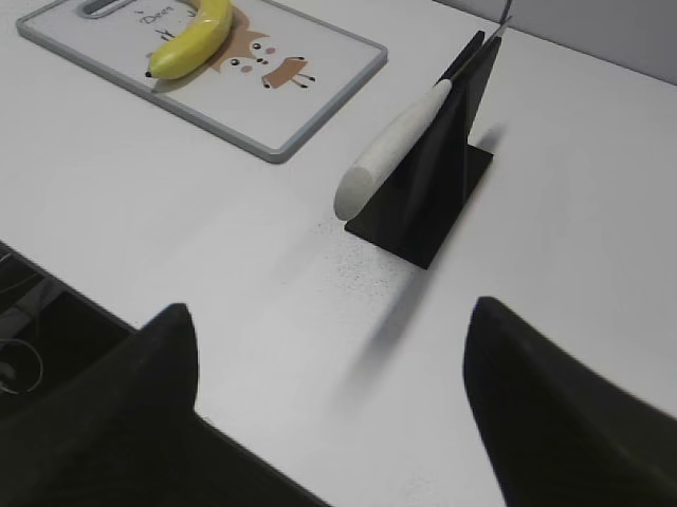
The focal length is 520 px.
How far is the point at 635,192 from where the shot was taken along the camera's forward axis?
1.584 feet

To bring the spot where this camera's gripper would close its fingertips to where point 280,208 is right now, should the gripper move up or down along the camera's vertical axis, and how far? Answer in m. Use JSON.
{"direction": "up", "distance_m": 0.048}

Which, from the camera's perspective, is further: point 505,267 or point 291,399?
point 505,267

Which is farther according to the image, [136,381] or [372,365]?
[372,365]

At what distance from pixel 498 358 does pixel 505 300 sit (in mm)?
318

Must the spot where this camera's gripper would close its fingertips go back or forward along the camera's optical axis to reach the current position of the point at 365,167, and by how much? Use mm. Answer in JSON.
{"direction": "forward", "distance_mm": 156}

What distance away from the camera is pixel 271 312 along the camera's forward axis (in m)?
0.386

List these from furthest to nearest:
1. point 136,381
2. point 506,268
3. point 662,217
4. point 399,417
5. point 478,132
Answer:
point 478,132, point 662,217, point 506,268, point 399,417, point 136,381

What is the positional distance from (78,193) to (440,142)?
0.996 feet

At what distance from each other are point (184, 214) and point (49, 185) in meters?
0.121

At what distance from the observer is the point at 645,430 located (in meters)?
0.070

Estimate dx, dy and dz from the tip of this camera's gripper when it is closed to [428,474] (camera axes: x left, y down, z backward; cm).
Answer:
(-5.6, 12.4, -20.3)

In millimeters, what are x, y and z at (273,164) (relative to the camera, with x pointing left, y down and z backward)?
(62, -65, -481)

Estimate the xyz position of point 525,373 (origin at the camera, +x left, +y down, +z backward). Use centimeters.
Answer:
(-3.2, 2.4, -9.1)

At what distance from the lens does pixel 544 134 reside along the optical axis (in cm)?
52.6

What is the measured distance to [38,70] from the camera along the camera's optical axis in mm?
540

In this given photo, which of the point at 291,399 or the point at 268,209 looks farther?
the point at 268,209

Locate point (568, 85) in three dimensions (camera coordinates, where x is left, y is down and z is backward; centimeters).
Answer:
(-25.1, -16.5, -57.7)

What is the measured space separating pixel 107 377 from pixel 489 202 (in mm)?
421

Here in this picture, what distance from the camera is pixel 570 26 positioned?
2.026 ft

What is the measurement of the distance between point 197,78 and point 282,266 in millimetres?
251

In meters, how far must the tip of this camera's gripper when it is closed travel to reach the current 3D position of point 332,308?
0.271

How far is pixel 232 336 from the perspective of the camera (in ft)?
1.220

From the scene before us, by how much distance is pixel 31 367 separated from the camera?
994 mm

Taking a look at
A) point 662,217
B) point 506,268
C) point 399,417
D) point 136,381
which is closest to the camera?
point 136,381

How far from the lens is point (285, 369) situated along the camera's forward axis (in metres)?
0.359

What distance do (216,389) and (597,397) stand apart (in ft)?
1.001
